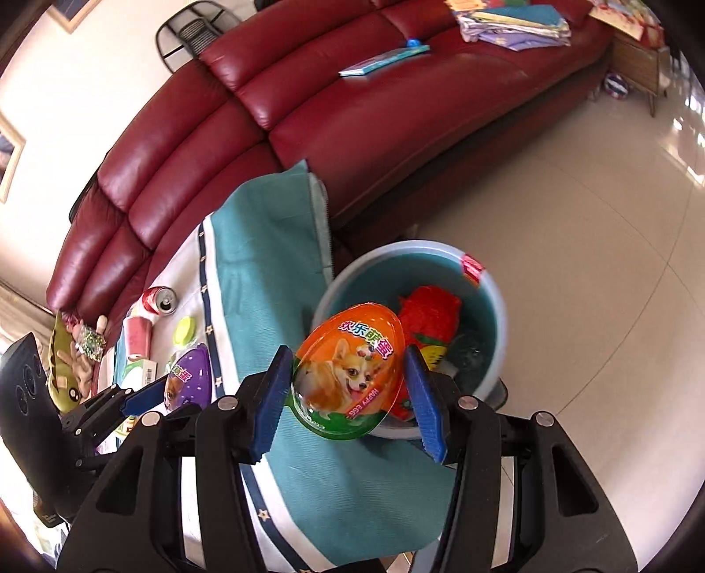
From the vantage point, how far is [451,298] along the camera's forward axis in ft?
1.236

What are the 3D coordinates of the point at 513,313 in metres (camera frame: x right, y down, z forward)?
(0.429, 0.075, 0.608)

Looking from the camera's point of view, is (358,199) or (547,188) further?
(547,188)

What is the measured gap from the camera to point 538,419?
61 mm

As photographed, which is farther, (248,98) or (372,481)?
(248,98)

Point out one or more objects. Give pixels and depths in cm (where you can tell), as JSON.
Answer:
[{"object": "orange egg", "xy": [350, 375], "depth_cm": 10.7}, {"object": "floor tiles", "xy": [594, 220]}]

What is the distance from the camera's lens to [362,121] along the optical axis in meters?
0.551

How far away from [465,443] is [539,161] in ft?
3.501

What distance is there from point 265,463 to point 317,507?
0.076 m

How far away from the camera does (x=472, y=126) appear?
52.8 centimetres

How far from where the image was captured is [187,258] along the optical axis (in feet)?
1.706

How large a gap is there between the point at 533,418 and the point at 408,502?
205mm

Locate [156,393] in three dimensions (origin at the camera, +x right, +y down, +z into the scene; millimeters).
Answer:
(-149, 84, 158)

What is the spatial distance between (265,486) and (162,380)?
0.159 m

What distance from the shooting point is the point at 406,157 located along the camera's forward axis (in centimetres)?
53.1

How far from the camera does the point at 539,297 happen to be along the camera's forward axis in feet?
1.912

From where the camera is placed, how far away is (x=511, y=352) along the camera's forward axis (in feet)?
1.867

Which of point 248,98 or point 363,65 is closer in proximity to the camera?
point 363,65
